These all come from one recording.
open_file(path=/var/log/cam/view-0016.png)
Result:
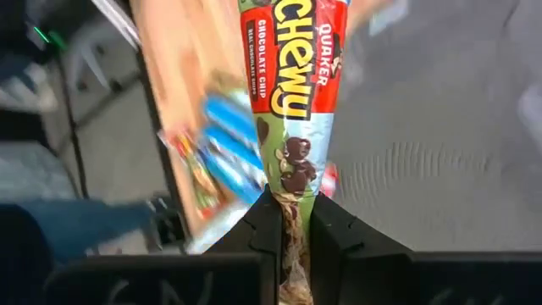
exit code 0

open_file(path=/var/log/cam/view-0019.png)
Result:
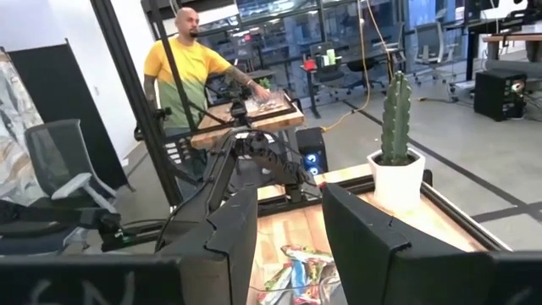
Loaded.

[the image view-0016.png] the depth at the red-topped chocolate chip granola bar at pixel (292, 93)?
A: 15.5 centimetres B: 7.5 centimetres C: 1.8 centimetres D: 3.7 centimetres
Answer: B
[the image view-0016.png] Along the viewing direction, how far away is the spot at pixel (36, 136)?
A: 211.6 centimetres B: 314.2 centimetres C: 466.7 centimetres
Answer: A
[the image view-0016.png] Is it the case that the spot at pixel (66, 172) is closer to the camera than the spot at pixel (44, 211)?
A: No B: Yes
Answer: A
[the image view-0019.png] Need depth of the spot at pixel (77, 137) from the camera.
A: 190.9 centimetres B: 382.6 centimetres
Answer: A
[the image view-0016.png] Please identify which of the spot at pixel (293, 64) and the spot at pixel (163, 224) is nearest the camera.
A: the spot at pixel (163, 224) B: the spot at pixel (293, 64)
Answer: B
